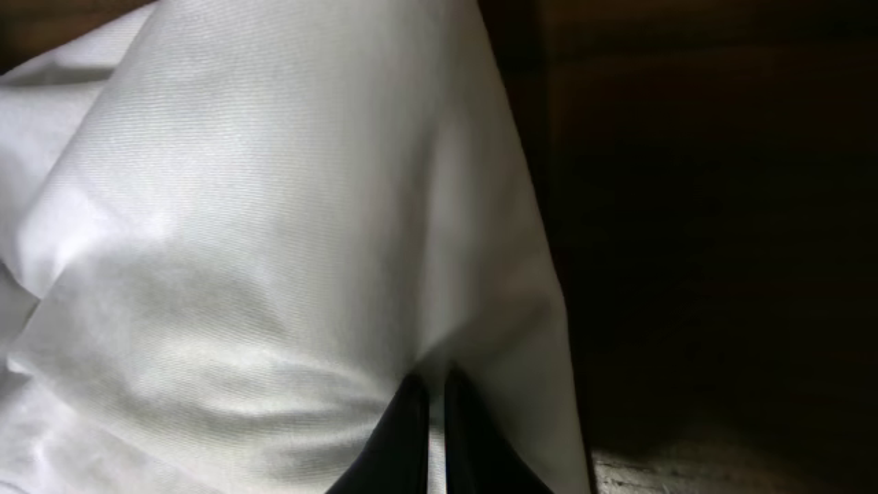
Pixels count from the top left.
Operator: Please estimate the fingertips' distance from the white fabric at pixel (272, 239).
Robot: About 5.1 cm.
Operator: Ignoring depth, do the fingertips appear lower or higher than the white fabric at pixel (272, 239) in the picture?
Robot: Lower.
